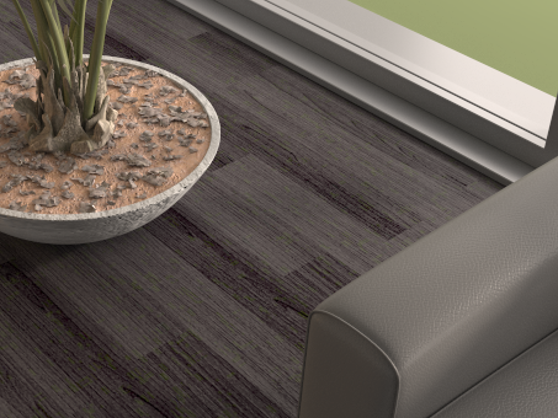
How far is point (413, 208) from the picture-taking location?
2.38m

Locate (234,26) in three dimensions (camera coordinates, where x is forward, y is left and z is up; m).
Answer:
(2.96, 0.12, 0.50)

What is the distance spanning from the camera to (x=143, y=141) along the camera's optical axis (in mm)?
2190

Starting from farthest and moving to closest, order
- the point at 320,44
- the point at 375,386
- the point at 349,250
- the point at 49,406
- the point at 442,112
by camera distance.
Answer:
the point at 320,44 > the point at 442,112 > the point at 349,250 > the point at 49,406 > the point at 375,386

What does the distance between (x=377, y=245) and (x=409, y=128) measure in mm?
442

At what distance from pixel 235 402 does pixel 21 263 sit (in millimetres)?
540

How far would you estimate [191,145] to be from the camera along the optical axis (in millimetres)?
2182

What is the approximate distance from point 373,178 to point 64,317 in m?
0.79

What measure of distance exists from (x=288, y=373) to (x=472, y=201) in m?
0.68

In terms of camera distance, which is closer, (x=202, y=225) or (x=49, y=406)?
(x=49, y=406)

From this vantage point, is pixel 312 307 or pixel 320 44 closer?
pixel 312 307

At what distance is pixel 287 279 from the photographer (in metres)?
2.16

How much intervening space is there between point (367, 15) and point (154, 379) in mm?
1489

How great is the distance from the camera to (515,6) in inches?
126

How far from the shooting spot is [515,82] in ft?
9.20

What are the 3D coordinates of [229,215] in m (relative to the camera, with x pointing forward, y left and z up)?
(2.31, 0.10, -0.01)

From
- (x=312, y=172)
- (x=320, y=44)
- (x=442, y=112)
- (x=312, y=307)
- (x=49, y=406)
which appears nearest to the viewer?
(x=49, y=406)

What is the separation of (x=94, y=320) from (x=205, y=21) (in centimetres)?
124

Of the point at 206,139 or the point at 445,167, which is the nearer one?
the point at 206,139

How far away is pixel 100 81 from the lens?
2138 millimetres

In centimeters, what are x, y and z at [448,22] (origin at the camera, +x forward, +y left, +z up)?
(309, -47, 52)

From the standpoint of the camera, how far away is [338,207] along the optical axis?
2.36m

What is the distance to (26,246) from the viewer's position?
218 centimetres
